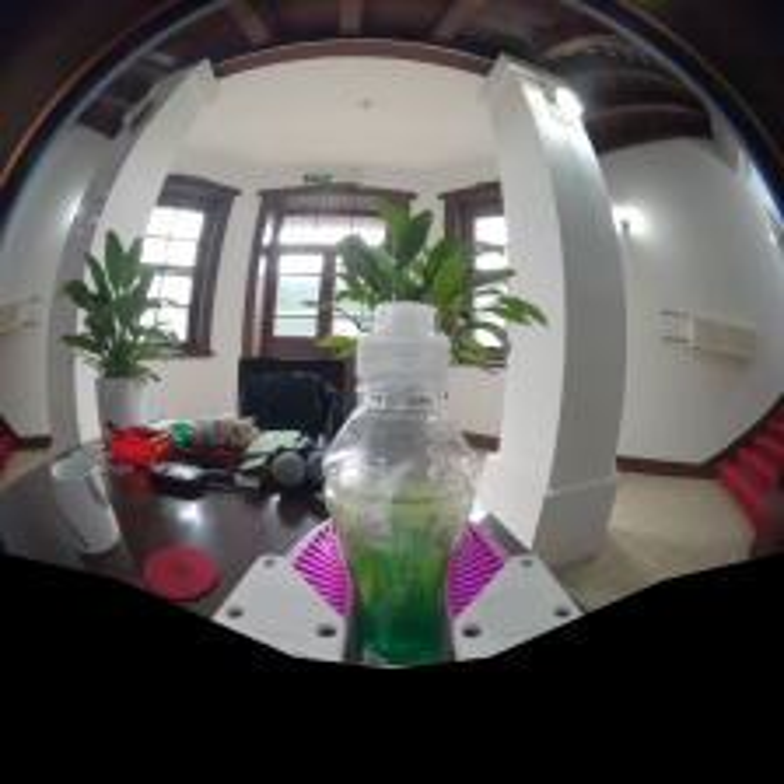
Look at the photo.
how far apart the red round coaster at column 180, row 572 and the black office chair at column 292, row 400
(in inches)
Approx. 32.3 inches

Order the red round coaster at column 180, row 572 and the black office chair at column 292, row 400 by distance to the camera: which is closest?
The red round coaster

